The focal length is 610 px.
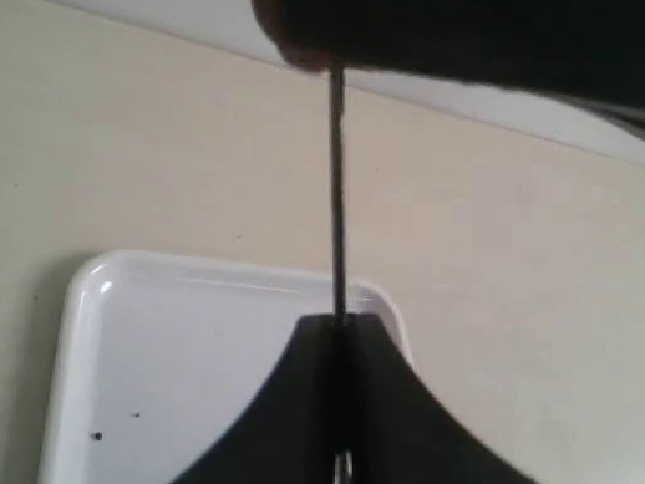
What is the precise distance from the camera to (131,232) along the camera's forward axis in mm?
346

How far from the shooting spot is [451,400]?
1.259 ft

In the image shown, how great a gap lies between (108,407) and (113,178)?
0.14m

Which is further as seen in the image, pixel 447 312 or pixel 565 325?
pixel 565 325

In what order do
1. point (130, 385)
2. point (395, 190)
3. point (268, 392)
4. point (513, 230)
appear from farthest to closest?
1. point (513, 230)
2. point (395, 190)
3. point (130, 385)
4. point (268, 392)

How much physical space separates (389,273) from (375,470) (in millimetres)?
351

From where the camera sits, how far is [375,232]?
0.43 meters

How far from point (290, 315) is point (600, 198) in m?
0.39

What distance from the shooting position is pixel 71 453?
10.66 inches

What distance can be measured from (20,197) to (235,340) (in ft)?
0.45

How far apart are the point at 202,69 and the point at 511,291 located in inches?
11.20

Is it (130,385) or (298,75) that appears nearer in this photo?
(130,385)

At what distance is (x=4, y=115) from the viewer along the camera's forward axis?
351mm

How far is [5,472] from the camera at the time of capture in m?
0.26

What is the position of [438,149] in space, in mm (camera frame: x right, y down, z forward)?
(101, -80, 527)

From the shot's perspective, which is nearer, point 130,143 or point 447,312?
point 130,143

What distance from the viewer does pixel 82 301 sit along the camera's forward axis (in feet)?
0.99

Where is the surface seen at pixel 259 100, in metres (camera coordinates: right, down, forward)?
(-0.048, -0.108, 0.458)

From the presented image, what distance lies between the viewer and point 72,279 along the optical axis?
1.003ft

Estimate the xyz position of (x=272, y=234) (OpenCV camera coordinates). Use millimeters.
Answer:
(-32, -5, 391)

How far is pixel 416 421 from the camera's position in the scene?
80mm

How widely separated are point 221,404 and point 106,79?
8.94 inches

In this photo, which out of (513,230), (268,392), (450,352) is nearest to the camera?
(268,392)
